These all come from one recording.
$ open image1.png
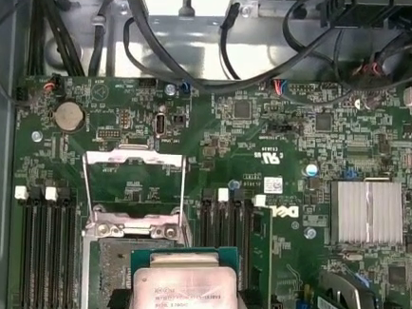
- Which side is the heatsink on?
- right
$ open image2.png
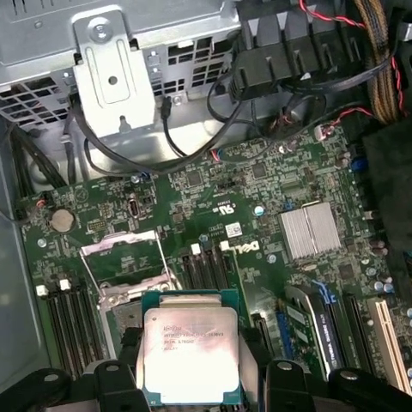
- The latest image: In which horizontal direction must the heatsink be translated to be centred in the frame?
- left
